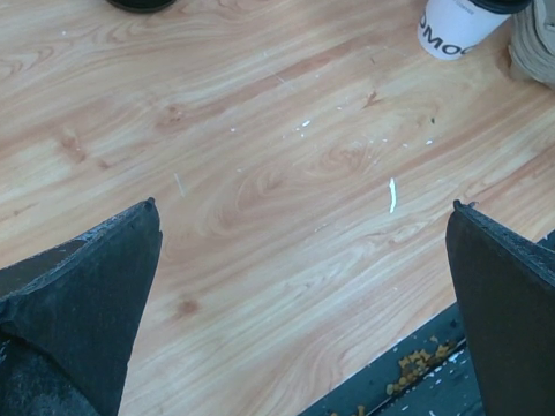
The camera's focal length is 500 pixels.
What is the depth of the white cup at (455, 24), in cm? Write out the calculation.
Real span ≈ 6.7 cm
Edges: (427, 4), (479, 42)
Apparent span = √((479 - 427)² + (42 - 4)²) = 64 px
Distance from the camera = focal length · real span / apparent span = 500 · 6.7 / 64 = 52.3 cm
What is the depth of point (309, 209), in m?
0.452
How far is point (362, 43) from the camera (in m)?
0.530
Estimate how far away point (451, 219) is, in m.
0.147
